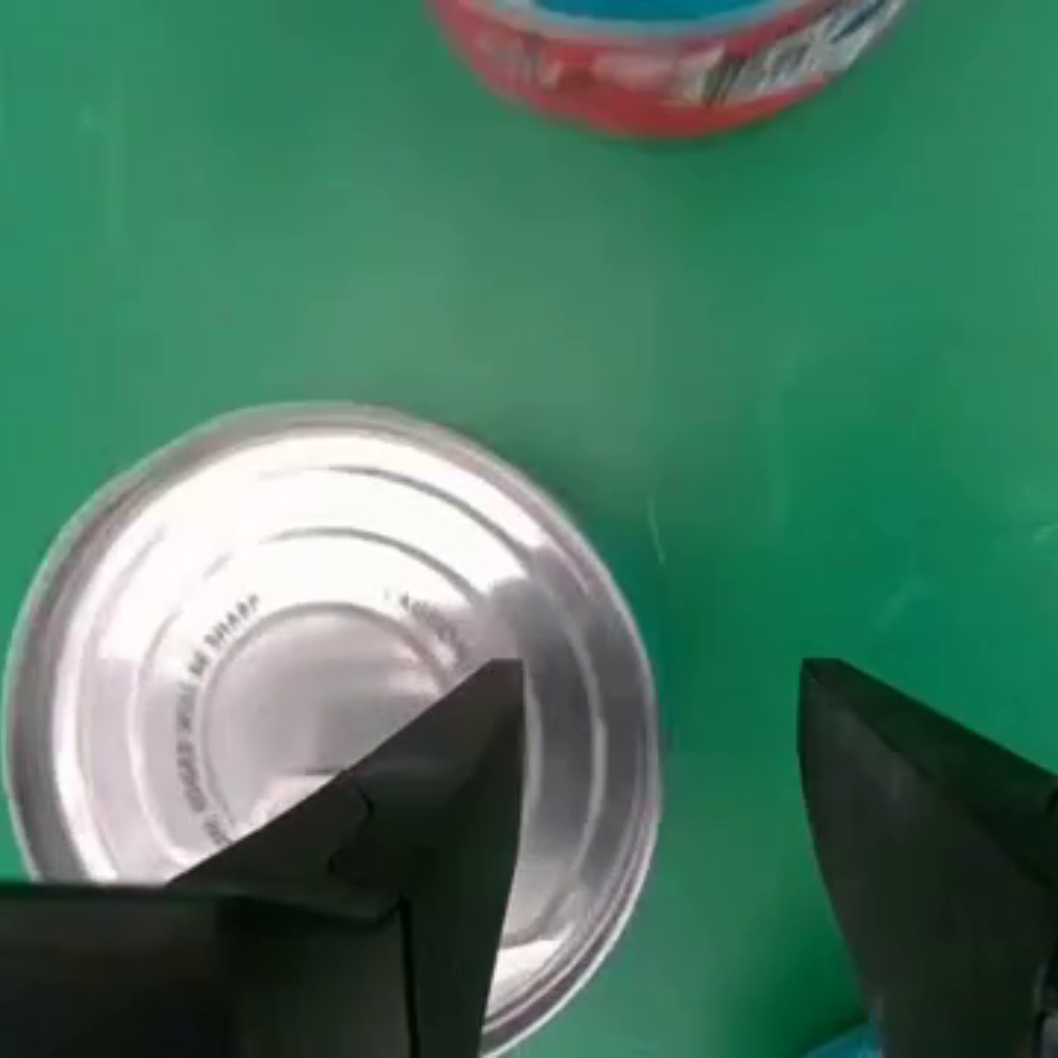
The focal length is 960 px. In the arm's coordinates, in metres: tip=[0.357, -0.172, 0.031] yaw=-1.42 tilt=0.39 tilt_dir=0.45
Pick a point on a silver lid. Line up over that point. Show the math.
Silver lid: pixel (330, 692)
Where the gripper would land: (640, 688)
Offset right in the image: about -0.038 m
Offset up in the image: about 0.000 m
Image right, in the arm's axes = (cos(yaw), sin(yaw)) = (cos(-1.42), sin(-1.42)) = (0.150, -0.989)
Image up, in the arm's axes = (-sin(yaw), cos(yaw)) = (0.989, 0.150)
Move = offset right * image right + offset up * image up = -0.038 * (0.150, -0.989) + 0.000 * (0.989, 0.150) = (-0.006, 0.038) m
New position = tip + move = (0.357, -0.172) + (-0.006, 0.038) = (0.351, -0.134) m
Distance to move = sqrt((-0.006)^2 + 0.038^2) = 0.038 m
Lined up to begin with (within 0.02 m)? 0.038 >= 0.02, so no
